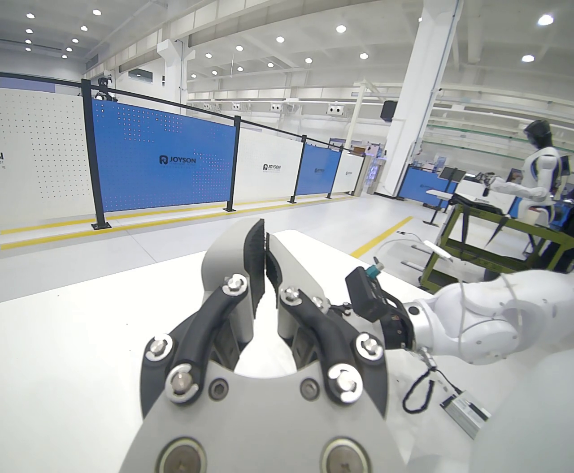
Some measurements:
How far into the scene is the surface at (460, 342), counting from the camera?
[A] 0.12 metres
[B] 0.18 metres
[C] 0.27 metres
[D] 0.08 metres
C

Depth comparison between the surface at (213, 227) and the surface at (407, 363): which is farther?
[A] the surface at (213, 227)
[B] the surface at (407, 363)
A

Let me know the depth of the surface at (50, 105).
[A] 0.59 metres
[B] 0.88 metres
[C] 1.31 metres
C

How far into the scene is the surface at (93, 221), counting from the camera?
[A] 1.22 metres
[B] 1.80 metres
B

